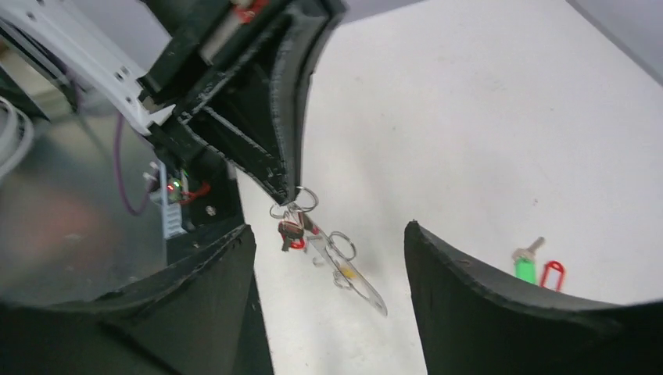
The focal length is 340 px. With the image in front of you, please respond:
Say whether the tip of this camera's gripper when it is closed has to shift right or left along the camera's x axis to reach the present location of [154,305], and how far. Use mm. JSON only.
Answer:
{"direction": "left", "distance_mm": 32}

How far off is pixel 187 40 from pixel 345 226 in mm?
373

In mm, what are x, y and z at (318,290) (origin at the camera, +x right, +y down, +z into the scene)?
(-18, 135, 456)

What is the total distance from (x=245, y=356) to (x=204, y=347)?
0.394 m

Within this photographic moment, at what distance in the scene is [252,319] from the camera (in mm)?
448

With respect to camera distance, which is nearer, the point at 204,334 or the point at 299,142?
the point at 204,334

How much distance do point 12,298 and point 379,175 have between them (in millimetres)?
582

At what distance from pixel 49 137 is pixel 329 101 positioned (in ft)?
1.792

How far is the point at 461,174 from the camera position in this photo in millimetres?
512

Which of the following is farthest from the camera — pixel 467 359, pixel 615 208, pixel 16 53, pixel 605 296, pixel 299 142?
pixel 16 53

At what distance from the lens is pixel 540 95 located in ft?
1.847

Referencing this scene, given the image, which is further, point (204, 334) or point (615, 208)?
point (615, 208)

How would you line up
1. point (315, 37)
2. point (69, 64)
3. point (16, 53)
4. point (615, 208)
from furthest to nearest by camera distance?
point (16, 53)
point (615, 208)
point (69, 64)
point (315, 37)

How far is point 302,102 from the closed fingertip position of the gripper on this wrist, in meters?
0.077

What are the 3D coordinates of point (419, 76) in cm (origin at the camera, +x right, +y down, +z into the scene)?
(15.9, -20.9, 61.4)

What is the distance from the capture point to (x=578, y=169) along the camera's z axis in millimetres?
493

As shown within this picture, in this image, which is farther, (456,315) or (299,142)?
(299,142)

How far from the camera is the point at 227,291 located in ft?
0.329

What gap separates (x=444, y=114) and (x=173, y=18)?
48.7 cm

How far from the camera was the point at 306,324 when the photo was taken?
1.435 ft

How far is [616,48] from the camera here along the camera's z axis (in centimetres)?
59.0

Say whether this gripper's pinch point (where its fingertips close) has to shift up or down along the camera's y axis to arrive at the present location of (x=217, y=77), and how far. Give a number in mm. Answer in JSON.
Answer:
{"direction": "up", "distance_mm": 74}

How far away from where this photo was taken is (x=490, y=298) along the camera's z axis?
2.76 inches

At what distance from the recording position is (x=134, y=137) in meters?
0.623

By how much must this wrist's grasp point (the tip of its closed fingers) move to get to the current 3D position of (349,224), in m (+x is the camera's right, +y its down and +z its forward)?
(0.026, 0.032, 0.345)

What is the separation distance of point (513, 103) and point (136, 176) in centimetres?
65.5

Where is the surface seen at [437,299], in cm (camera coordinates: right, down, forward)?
(2.9, 3.0, 9.3)
